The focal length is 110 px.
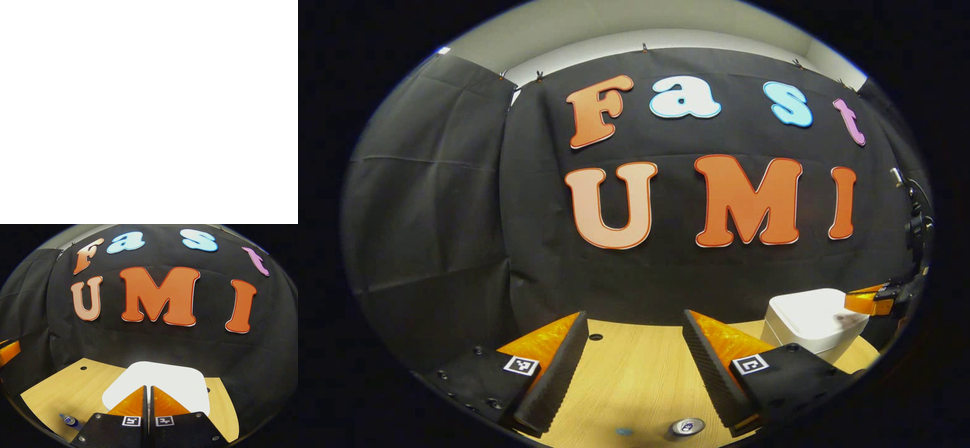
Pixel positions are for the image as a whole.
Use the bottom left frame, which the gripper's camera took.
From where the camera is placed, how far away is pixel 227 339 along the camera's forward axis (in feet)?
1.33

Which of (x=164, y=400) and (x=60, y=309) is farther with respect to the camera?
(x=60, y=309)

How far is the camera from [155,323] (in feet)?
1.64

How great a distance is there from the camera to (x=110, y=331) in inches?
24.01

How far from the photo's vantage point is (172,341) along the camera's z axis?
0.51m

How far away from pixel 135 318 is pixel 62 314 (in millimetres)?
682

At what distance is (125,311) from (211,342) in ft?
1.48

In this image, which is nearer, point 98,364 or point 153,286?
point 153,286

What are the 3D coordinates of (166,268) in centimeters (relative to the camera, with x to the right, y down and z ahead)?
(7.6, -32.9, 37.7)

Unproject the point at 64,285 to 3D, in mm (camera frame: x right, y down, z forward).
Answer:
(-672, -465, 569)

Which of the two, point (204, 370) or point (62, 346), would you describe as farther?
point (62, 346)

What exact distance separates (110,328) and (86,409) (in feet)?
1.69

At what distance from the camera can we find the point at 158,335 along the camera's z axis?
52.2cm

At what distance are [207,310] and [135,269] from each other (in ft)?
1.25

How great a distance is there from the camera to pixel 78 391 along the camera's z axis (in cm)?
42.7

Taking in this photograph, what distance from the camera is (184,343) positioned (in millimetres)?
496

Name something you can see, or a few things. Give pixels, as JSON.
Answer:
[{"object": "can", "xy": [70, 420]}, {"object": "lid", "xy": [163, 378]}]

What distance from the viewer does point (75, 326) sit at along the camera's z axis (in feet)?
2.36
